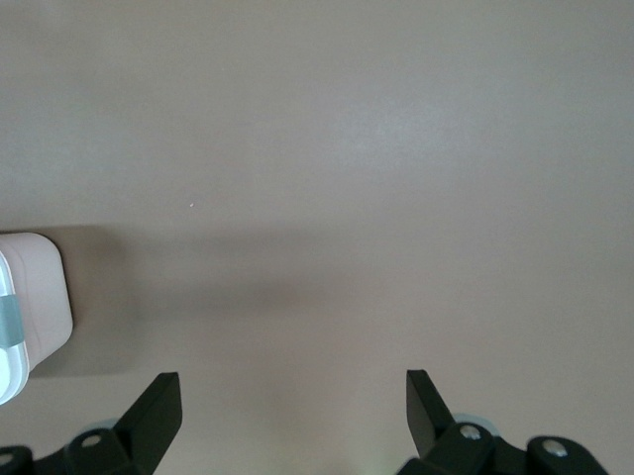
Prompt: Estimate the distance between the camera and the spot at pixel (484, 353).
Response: 61.6 cm.

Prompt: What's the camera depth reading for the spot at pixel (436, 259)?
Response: 59.4 cm.

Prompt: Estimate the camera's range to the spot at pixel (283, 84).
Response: 56.0 cm.

